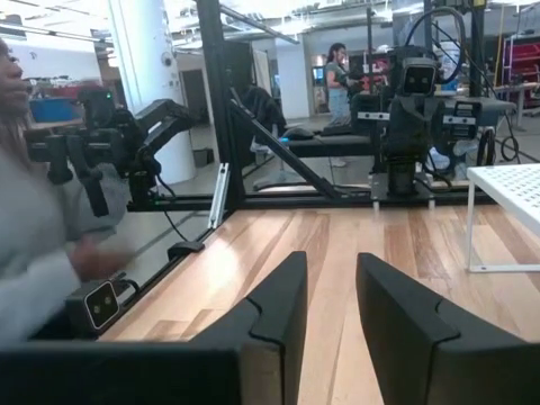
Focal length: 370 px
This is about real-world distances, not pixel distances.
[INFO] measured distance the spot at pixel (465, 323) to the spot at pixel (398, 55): 59 cm
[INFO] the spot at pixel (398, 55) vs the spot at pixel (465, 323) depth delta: 51 cm
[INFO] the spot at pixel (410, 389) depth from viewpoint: 7 cm
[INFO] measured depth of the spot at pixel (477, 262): 48 cm
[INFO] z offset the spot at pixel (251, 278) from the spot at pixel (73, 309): 11 cm
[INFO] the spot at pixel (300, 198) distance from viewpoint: 81 cm
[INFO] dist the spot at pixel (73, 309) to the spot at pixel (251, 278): 22 cm
